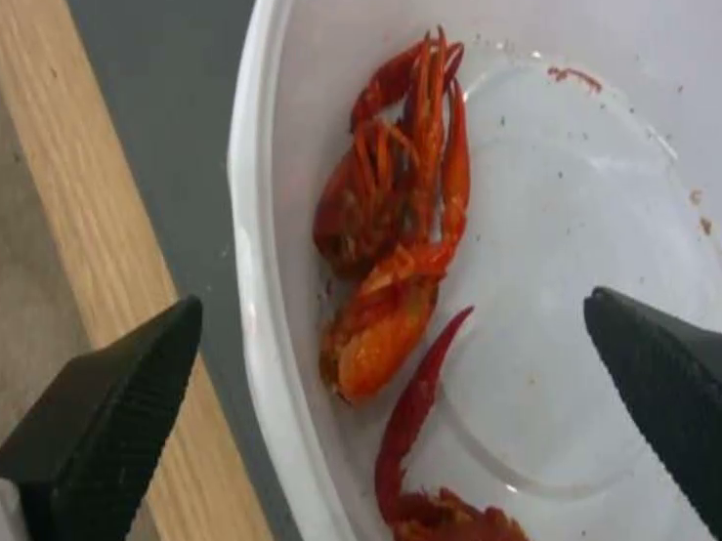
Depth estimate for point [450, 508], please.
0.161 metres.
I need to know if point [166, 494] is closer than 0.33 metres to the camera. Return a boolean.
True
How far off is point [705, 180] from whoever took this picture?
0.222 metres.
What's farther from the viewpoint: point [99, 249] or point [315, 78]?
Point [99, 249].
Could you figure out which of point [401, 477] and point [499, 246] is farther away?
Point [499, 246].
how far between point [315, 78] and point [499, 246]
0.099 metres.
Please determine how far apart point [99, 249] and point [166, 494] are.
0.072 metres.
